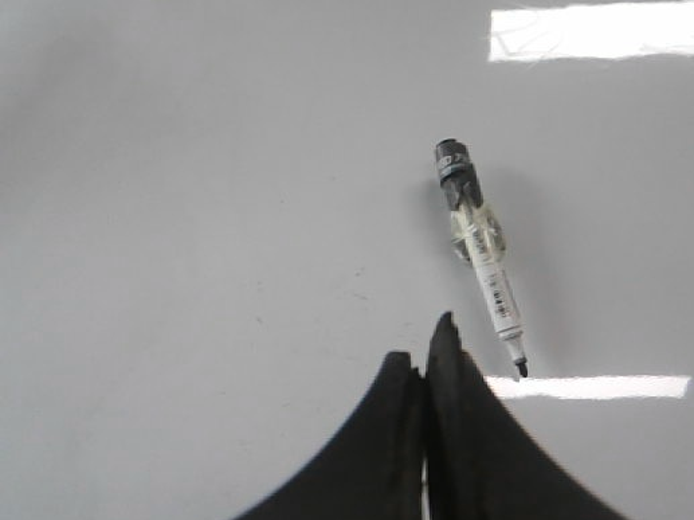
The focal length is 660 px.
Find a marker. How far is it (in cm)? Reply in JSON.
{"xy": [475, 230], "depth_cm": 36.4}
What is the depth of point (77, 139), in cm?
40.8
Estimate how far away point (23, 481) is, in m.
0.359
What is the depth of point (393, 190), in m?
0.396
